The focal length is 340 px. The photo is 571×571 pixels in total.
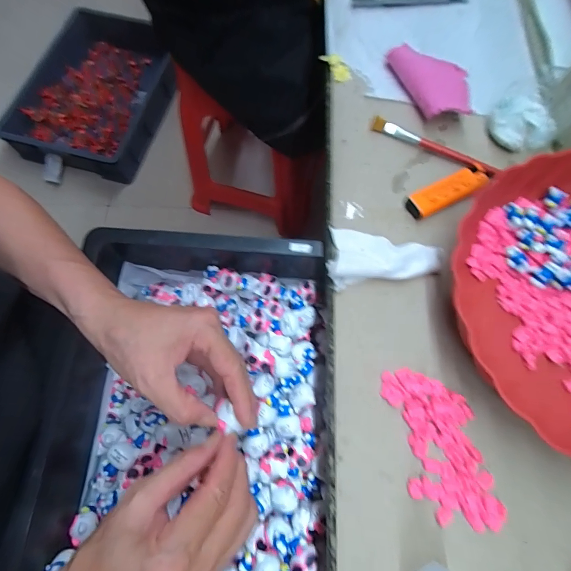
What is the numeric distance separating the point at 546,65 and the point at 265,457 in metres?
0.491

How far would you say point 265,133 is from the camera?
67.2 cm

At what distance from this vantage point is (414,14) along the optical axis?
40.0 cm

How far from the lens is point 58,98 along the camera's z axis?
1134 mm

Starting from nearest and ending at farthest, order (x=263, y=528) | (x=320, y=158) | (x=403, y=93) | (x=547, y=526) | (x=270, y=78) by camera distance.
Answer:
(x=547, y=526) < (x=263, y=528) < (x=403, y=93) < (x=270, y=78) < (x=320, y=158)

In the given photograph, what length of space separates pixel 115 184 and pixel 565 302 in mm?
1209

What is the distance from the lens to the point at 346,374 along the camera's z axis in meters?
0.270

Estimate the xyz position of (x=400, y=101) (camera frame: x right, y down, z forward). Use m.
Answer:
(0.118, -0.190, 0.355)

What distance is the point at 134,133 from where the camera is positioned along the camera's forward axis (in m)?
1.149

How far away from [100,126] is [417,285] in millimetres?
1243

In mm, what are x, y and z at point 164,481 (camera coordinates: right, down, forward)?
(-74, 119, 209)

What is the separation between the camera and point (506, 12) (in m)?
0.403

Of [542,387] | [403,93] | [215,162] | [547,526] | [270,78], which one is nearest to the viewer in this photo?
[547,526]

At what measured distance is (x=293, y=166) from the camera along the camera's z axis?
1033 mm

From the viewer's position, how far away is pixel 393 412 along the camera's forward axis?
260 mm

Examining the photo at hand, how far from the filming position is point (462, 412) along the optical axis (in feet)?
0.848

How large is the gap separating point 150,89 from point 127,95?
3.98 inches

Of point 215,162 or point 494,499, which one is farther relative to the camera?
point 215,162

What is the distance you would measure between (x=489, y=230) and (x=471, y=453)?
18.2 cm

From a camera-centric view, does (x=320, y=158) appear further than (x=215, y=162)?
No

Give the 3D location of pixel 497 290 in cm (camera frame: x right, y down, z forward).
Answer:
(17.8, 0.5, 28.9)

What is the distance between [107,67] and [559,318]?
60.06 inches

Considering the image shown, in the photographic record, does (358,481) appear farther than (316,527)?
No
